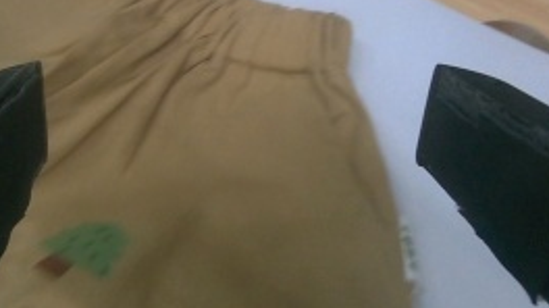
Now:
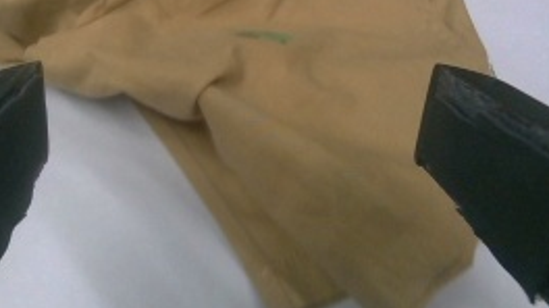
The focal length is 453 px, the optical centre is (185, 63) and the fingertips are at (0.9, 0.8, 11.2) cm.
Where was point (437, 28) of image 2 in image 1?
[340, 172]
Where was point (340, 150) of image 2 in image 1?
out of view
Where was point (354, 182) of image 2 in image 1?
out of view
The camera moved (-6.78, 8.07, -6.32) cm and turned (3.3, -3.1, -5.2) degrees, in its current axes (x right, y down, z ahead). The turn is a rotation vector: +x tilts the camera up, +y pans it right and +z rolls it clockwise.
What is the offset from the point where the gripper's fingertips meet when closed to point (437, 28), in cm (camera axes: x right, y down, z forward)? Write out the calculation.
Same point in image 1: (340, 172)
Lens distortion: small
With the camera's turn undone = (340, 172) rotated by (-3.3, 3.1, 5.2) degrees = (359, 218)
Shift in y = 218 - 28 = 190 px
Pixels from centre = 218 - 63 = 155 px
Depth = (focal length * move down - pixels from centre * move ahead) / shift = (453 * 8.07 - 155 * (-6.32)) / 190 = (3655.71 - (-979.6)) / 190 = 4635.31 / 190 = 24.4 cm
Right of the camera = (x - centre x) * depth / focal length = (437 - 185) * 24.4 / 453 = 13.6 cm
Down from the camera = (y - centre y) * depth / focal length = (28 - 63) * 24.4 / 453 = -1.9 cm
Offset = (right, down, depth) - fingertips = (13.6, -1.9, 24.4) - (0.9, 0.8, 11.2) = (12.7, -2.7, 13.2) cm
Between the fingers? no
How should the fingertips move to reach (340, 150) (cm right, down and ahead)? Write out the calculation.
Same point in image 1: out of view, so can't triangulate
Estimated depth ~ 18.8 cm
Right of the camera = (x - centre x) * depth / focal length = (340 - 185) * 18.8 / 453 = 6.4 cm
Down from the camera = (y - centre y) * depth / focal length = (150 - 63) * 18.8 / 453 = 3.6 cm
Offset = (right, down, depth) - fingertips = (6.4, 3.6, 18.8) - (0.9, 0.8, 11.2) = (5.5, 2.8, 7.6) cm
Between the fingers? no
